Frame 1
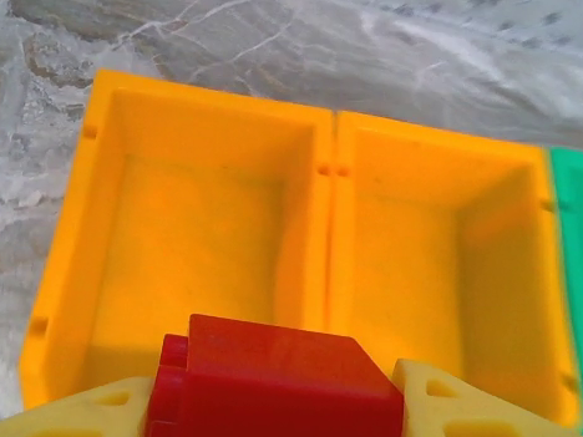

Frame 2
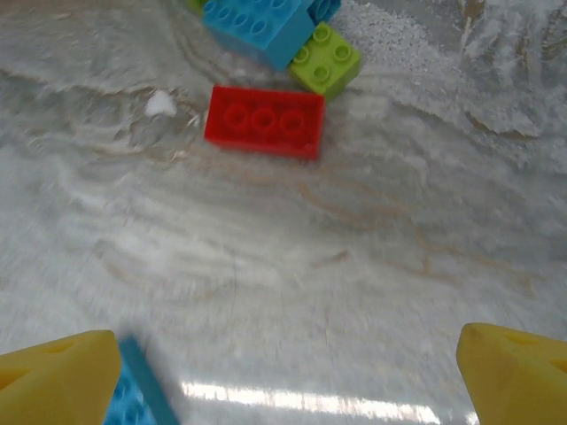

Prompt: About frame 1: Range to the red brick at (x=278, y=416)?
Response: 6.9 cm, roughly.

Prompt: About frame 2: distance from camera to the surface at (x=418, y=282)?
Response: The camera is 19.2 cm from the surface at (x=418, y=282).

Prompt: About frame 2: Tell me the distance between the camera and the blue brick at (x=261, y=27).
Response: The blue brick at (x=261, y=27) sits about 18.0 cm away.

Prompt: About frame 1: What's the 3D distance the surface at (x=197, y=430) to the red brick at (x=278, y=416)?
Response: My estimate is 1.2 cm.

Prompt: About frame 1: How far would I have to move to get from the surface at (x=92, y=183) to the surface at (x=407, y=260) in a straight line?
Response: Estimated: 19.7 cm.

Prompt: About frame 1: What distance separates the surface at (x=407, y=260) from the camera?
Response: About 31.6 cm from the camera.

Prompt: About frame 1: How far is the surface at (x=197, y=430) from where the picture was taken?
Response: The surface at (x=197, y=430) sits about 6.8 cm away.

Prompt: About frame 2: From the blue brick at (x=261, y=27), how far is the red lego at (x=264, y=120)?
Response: Just about 4.8 cm.

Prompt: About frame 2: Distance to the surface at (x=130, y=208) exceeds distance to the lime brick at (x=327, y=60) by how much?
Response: Just about 3.3 cm.

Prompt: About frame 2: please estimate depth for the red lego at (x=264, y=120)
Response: That's 19.4 cm.

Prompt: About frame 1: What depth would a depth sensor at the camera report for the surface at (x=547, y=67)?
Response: Its depth is about 40.5 cm.

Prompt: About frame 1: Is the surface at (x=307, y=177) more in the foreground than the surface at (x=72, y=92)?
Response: yes

